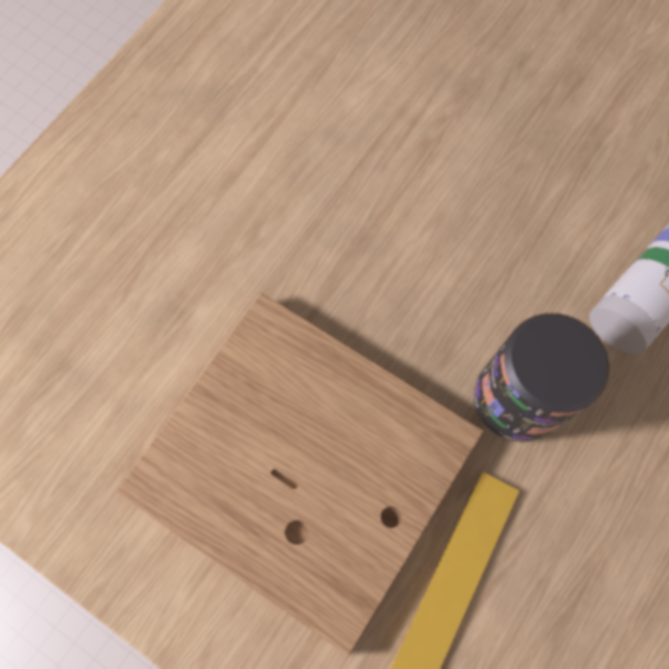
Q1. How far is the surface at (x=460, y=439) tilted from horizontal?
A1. approximately 0°

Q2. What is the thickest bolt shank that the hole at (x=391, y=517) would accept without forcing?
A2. approximately 0.7 inches

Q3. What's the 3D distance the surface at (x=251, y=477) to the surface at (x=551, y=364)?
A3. approximately 9.3 inches

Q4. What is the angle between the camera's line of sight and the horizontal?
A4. approximately 71°

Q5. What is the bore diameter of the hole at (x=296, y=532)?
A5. approximately 0.7 inches

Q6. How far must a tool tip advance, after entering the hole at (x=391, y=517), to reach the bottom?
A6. approximately 0.8 inches

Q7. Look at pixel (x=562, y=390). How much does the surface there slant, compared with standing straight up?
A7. approximately 90°

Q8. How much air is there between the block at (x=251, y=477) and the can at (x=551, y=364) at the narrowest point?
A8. approximately 0.5 inches

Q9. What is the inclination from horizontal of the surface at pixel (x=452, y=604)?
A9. approximately 0°

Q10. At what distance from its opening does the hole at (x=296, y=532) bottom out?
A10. approximately 0.4 inches

